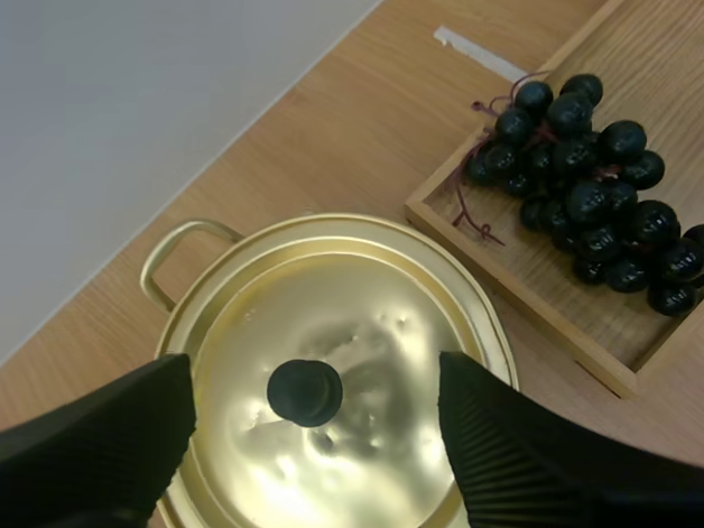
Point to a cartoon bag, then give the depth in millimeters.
This photo doesn't show any cartoon bag.

Where in the image do you see the tray, and how far from the camera (in millimeters)?
<521, 287>, 236 millimetres

Do you have the black knob in sight? (Y/N)
Y

